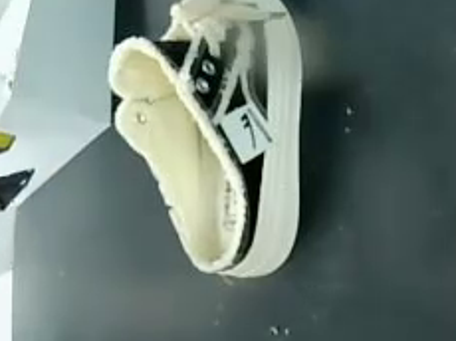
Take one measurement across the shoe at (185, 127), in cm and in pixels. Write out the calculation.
Real size ≈ 13.5 cm
Edge pixels: (115, 127), (298, 127)
Apparent size = 298 − 115 = 183 px
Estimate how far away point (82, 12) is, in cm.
55.5
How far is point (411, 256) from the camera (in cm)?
21.8
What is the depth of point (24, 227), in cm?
75.8
